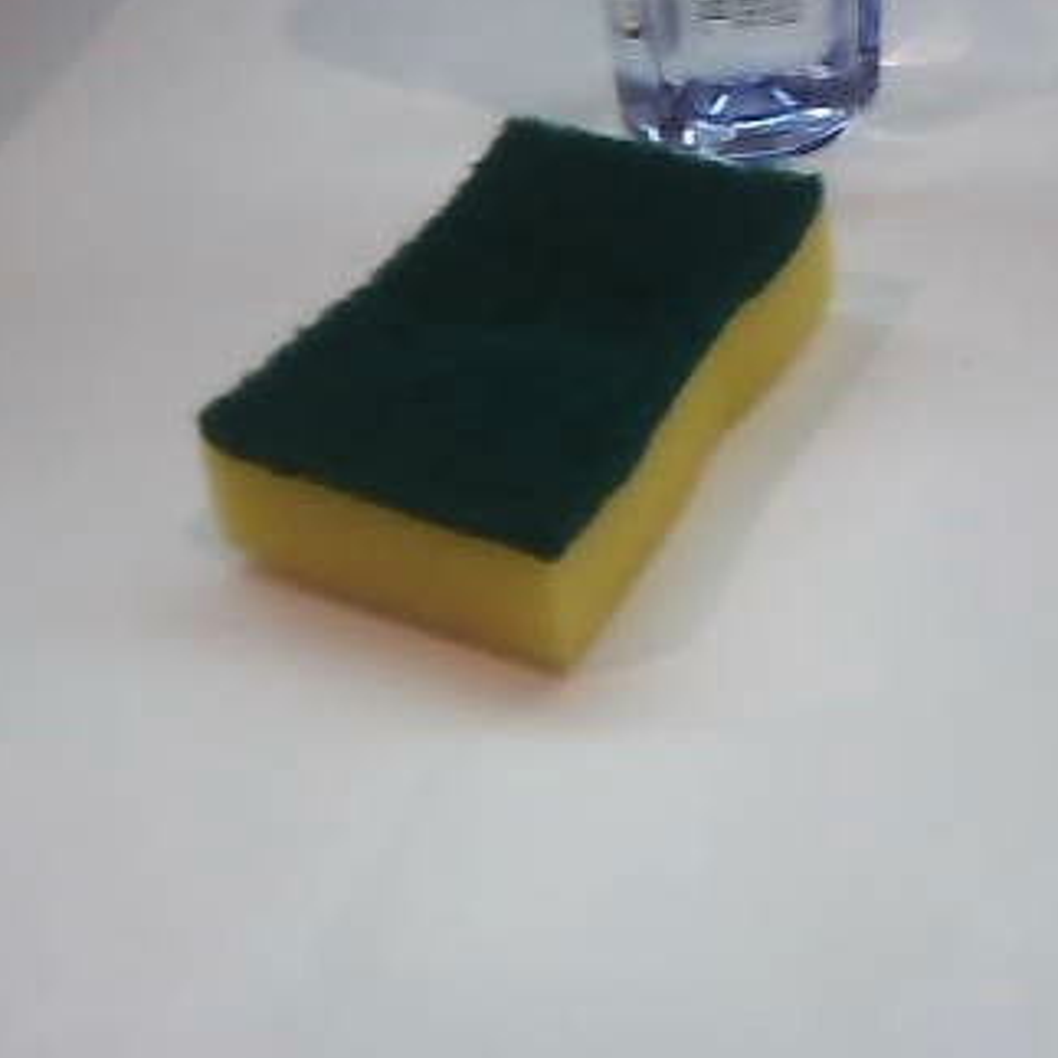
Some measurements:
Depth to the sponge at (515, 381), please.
The sponge at (515, 381) sits about 9.7 inches away.

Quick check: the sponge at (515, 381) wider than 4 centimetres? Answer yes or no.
yes

